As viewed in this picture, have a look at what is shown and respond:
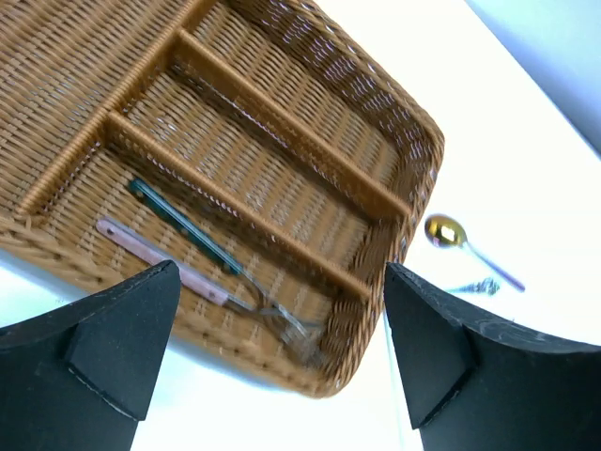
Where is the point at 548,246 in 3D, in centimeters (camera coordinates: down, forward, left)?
(2.7, 55.3, -38.8)

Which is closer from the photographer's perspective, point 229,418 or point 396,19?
point 229,418

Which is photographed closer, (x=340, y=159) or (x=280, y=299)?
(x=340, y=159)

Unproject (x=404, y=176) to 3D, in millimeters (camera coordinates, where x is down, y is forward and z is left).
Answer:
(-57, 396, -119)

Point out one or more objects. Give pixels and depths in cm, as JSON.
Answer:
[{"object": "green-handled fork", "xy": [183, 225], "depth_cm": 30.5}, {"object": "gold-bowled spoon", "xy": [445, 231], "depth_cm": 44.7}, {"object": "pink-handled fork", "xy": [150, 252], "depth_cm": 28.9}, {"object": "wicker tray", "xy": [424, 141], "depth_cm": 38.2}]

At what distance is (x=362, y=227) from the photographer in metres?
0.39

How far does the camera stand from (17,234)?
0.22 metres

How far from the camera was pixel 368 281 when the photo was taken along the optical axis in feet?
1.14

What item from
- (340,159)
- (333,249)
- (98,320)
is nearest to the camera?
(98,320)

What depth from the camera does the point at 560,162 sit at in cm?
58.4

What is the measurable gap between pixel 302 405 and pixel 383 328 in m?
0.12

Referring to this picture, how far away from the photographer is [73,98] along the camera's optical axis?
11.15 inches

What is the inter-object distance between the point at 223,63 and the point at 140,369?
9.56 inches

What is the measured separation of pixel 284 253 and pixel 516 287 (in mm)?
366

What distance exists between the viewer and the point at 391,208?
354 millimetres

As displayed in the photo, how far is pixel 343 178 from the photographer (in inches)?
13.73

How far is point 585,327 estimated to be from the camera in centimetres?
58.1

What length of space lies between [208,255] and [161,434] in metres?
0.15
